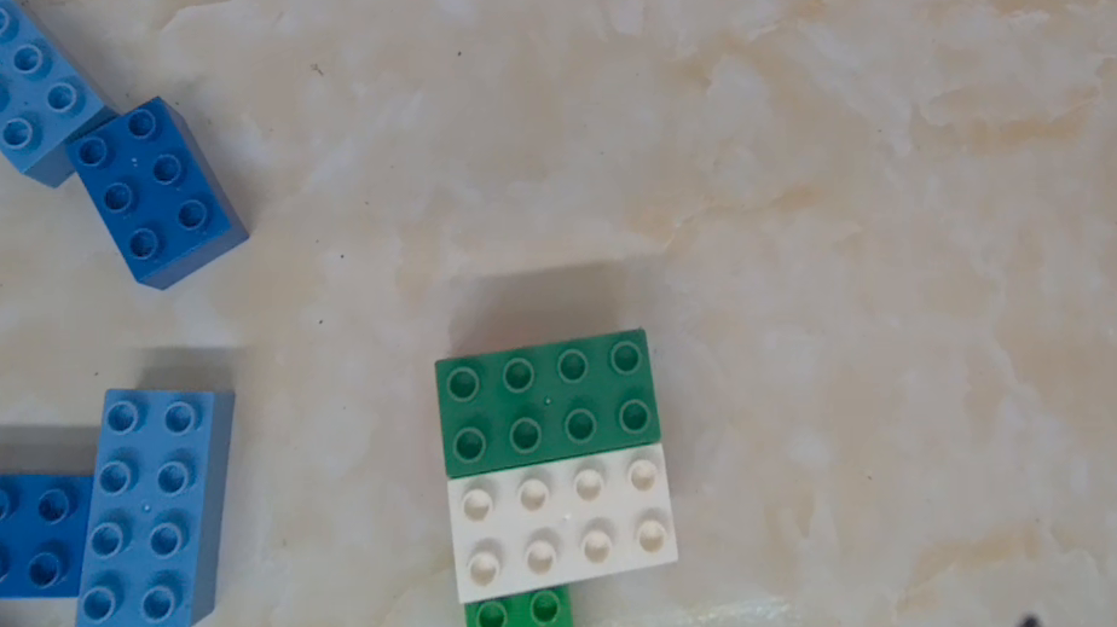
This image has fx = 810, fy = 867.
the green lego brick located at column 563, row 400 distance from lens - 10 inches
